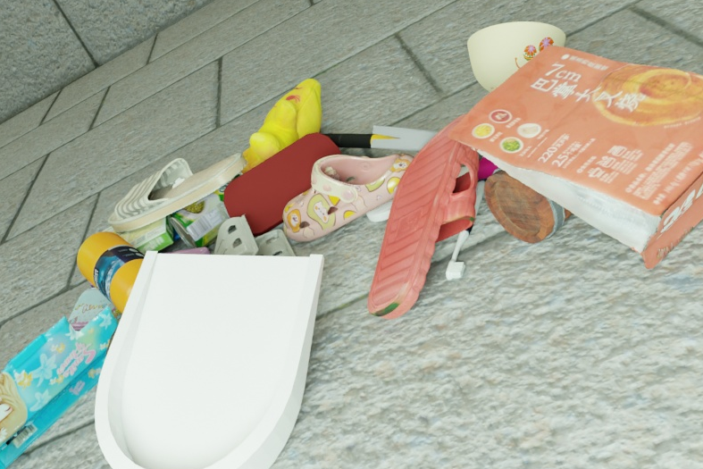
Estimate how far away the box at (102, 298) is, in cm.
115.3
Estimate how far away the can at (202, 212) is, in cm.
118.4
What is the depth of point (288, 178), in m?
1.100
